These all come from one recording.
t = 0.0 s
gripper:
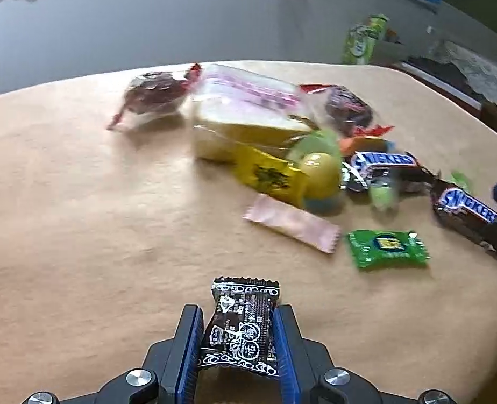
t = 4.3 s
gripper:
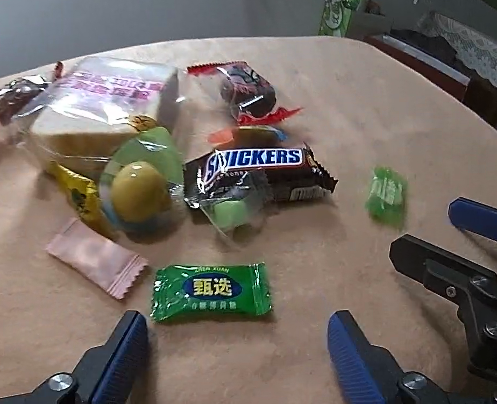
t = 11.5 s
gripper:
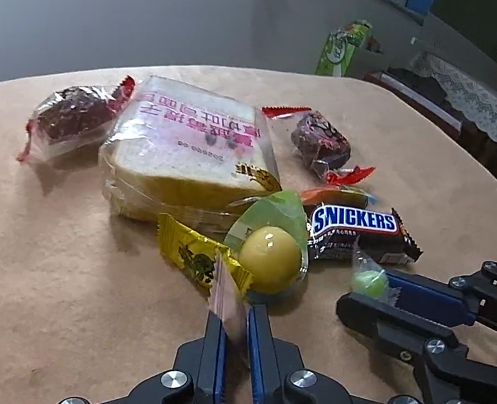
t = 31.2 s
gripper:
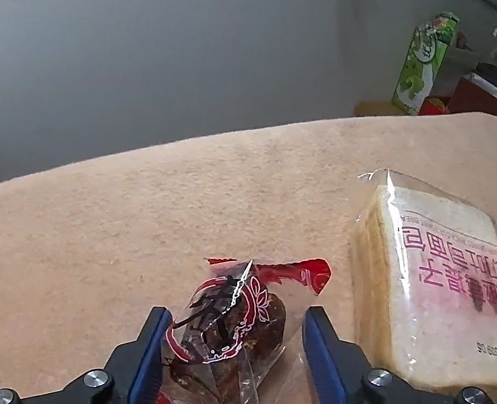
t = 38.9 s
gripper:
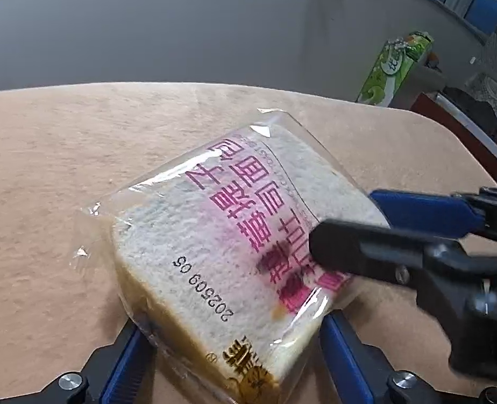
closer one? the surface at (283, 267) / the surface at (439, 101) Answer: In the comparison between the surface at (283, 267) and the surface at (439, 101), the closer to the camera is the surface at (283, 267).
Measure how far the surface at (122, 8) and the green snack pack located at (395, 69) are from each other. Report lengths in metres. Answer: Measured point to point, the surface at (122, 8) and the green snack pack located at (395, 69) are 0.672 meters apart.
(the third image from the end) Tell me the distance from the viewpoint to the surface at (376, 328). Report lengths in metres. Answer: The camera is separated from the surface at (376, 328) by 0.119 meters.
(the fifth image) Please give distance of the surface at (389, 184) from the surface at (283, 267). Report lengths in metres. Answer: The Euclidean distance from the surface at (389, 184) to the surface at (283, 267) measures 0.172 meters.
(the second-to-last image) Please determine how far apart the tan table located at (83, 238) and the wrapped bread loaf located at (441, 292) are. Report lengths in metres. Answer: The real-world distance between the tan table located at (83, 238) and the wrapped bread loaf located at (441, 292) is approximately 0.163 meters.
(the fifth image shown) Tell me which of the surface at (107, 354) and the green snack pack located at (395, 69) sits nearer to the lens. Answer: Of the surface at (107, 354) and the green snack pack located at (395, 69), the lower depth value goes to the surface at (107, 354).
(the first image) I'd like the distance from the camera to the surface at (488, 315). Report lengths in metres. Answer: The distance from the camera to the surface at (488, 315) comes out to 0.142 meters.
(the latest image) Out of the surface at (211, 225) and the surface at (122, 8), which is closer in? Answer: Of the surface at (211, 225) and the surface at (122, 8), the camera is closer to the surface at (211, 225).
